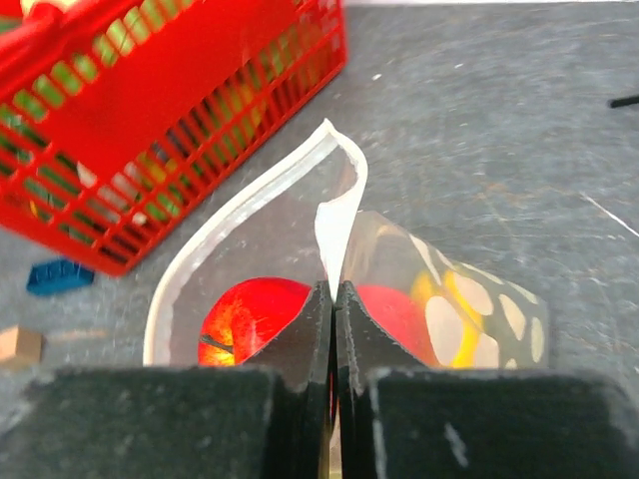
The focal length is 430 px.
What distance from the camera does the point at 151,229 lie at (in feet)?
1.497

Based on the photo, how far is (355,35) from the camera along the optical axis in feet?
1.920

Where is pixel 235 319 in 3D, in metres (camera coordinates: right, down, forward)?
(-0.039, 0.038, 0.205)

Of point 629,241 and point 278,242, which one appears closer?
point 278,242

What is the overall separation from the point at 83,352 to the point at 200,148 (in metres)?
0.231

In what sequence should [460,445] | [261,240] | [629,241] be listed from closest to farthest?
[460,445] < [261,240] < [629,241]

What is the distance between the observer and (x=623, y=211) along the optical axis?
1.175 feet

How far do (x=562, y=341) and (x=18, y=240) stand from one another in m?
0.602

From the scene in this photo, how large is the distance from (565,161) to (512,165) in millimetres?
48

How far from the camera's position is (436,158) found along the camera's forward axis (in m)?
0.441

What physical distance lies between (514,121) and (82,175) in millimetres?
413

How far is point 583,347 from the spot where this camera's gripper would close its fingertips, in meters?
0.261

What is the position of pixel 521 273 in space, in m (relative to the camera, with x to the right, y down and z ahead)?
(0.170, 0.029, 0.354)

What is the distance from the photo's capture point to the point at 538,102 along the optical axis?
0.444 m

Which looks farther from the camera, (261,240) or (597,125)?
(597,125)

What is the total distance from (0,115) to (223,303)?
0.222 m

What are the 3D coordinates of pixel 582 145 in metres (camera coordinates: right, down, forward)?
(0.254, -0.091, 0.403)

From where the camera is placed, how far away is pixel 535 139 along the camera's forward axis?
0.420 metres

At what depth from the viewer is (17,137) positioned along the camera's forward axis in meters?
0.307

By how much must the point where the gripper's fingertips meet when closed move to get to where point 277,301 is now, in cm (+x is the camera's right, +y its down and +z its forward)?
(-2.5, 1.3, 5.8)

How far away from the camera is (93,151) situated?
0.356m

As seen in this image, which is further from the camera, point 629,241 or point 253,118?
point 253,118

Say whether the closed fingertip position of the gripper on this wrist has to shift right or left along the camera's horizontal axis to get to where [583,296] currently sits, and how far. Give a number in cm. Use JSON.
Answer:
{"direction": "right", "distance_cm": 20.5}

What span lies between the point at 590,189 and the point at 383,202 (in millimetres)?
188

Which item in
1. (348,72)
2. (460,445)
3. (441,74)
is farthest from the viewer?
(348,72)

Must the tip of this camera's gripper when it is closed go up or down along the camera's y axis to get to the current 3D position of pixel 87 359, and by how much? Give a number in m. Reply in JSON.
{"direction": "down", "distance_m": 0.099}

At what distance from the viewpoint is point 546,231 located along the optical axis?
0.368 metres
